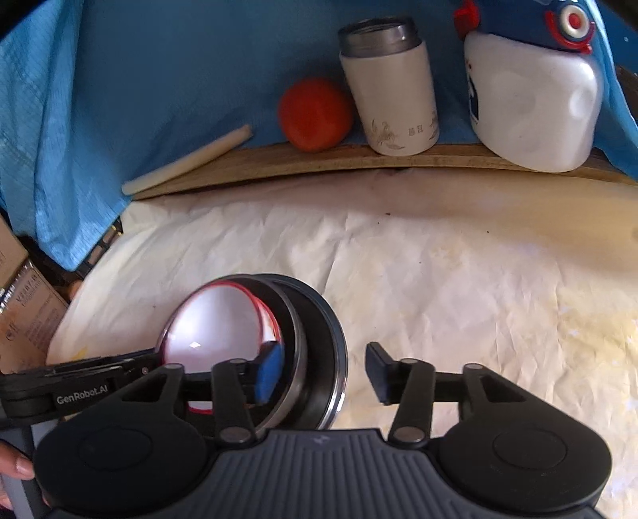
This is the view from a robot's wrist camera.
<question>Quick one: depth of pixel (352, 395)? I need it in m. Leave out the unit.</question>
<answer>0.20</answer>
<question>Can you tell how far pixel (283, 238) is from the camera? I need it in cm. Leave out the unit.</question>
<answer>31</answer>
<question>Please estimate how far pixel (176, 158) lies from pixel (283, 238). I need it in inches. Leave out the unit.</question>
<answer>9</answer>
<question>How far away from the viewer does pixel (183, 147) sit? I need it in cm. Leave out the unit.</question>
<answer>36</answer>
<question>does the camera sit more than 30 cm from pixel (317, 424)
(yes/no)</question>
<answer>no</answer>
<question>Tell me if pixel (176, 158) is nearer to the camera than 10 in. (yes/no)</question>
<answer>no</answer>
